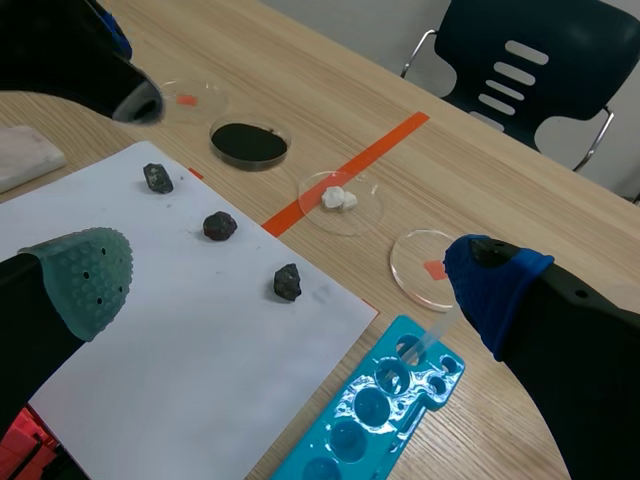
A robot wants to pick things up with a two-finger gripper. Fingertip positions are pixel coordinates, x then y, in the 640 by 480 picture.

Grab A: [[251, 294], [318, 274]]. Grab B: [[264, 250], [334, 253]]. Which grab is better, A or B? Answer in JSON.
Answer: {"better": "A", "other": "misses"}

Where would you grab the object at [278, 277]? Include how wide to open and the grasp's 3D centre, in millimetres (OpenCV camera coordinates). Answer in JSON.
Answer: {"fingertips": [[260, 287], [310, 283]], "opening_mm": 42, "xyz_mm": [-34, 39, 326]}

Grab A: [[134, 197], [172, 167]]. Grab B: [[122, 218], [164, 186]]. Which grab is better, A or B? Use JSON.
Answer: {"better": "A", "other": "finger_hits_object"}

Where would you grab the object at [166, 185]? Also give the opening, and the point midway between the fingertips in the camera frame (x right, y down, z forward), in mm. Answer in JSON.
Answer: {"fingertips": [[136, 182], [180, 184]], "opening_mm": 38, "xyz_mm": [-158, -51, 367]}

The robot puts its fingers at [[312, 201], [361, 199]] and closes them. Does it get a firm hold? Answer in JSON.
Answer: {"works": true}

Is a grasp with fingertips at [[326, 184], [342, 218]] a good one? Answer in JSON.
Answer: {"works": true}

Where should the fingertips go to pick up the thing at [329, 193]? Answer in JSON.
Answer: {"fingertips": [[302, 203], [372, 200]]}

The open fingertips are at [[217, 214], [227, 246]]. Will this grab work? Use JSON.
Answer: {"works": true}

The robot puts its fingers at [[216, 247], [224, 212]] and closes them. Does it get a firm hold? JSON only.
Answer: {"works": true}

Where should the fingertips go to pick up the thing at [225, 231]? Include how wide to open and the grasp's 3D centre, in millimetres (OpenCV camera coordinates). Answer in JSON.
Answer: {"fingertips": [[205, 211], [243, 244]], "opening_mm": 50, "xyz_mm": [-92, -9, 351]}

